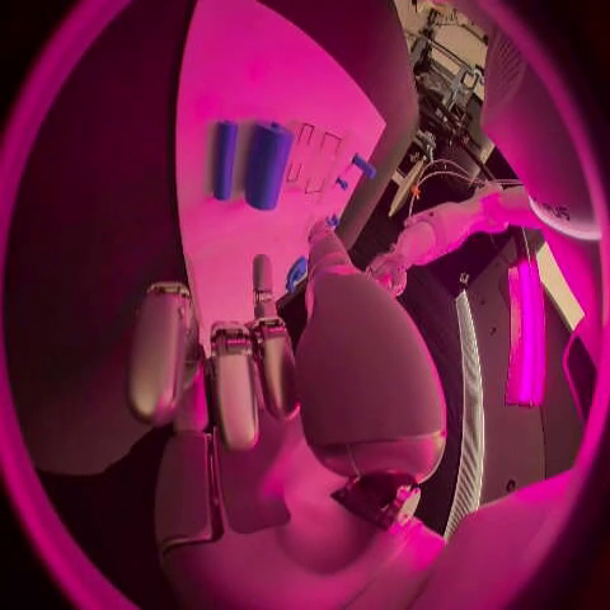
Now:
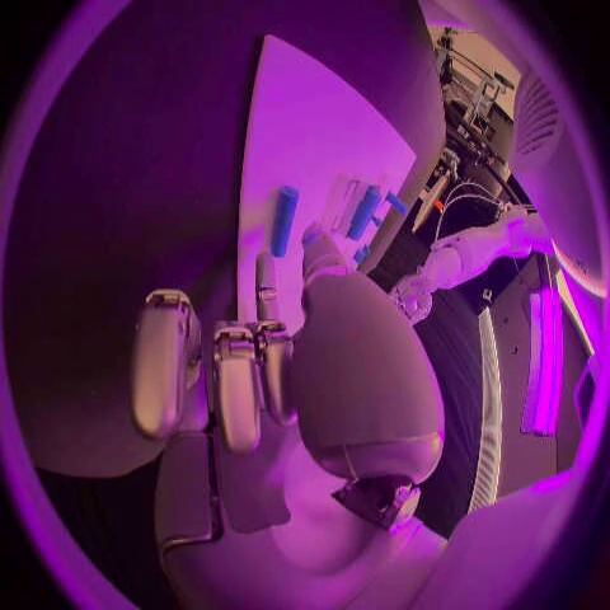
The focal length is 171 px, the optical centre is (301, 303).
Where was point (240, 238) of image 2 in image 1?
[180, 177]
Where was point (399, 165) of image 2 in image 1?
[367, 128]
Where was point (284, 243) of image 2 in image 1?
[228, 182]
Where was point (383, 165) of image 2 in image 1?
[347, 122]
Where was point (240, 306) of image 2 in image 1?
[189, 264]
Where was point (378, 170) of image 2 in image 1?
[341, 126]
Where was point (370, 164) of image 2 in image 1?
[331, 116]
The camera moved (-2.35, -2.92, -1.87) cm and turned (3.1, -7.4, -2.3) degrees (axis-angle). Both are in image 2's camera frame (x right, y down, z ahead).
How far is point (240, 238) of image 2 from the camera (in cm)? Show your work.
Same point in image 1: (180, 177)
Lens distortion: too large to triangulate
Depth ≈ 12.4 cm
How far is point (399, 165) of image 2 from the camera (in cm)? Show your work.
Same point in image 1: (367, 128)
Lens distortion: too large to triangulate
Depth ≈ 23.9 cm
